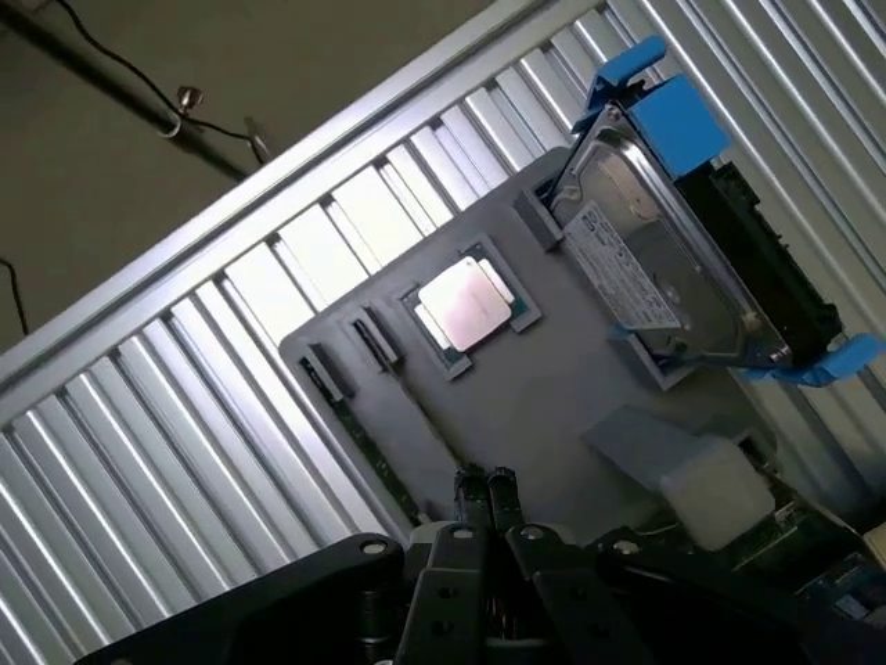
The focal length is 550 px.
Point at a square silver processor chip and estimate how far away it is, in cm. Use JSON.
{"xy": [465, 301], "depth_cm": 29.8}
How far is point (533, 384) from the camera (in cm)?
30.9
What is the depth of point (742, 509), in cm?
17.1
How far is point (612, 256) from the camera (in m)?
0.233
